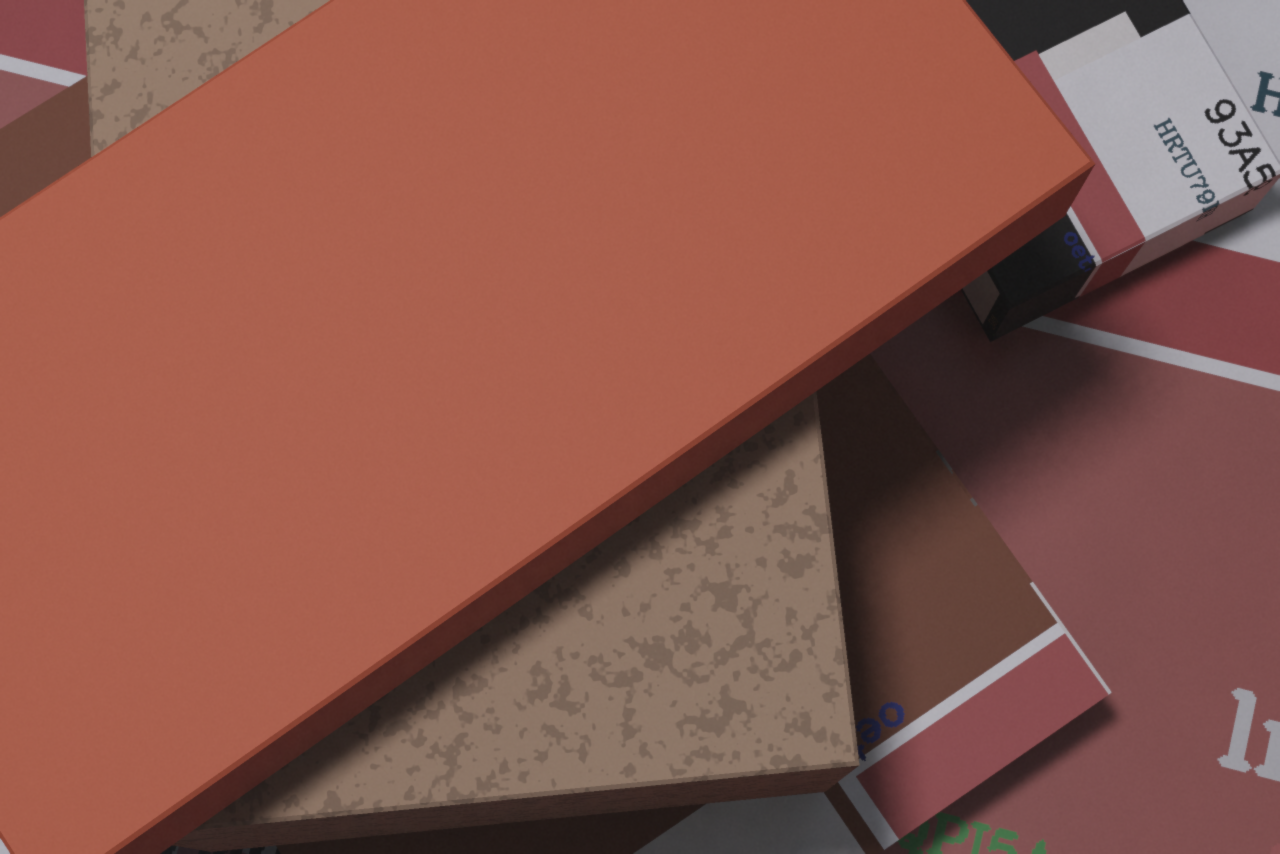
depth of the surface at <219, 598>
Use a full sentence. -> The distance from the camera to the surface at <219, 598> comes out to 15.0 inches.
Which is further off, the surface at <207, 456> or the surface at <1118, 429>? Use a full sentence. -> Between the surface at <207, 456> and the surface at <1118, 429>, the more distant from the lens is the surface at <1118, 429>.
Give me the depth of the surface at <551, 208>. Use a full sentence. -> The surface at <551, 208> sits 15.6 inches from the camera.
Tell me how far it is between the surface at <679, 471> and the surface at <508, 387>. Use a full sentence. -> In the real scene, the surface at <679, 471> and the surface at <508, 387> are separated by 1.4 inches, point to point.
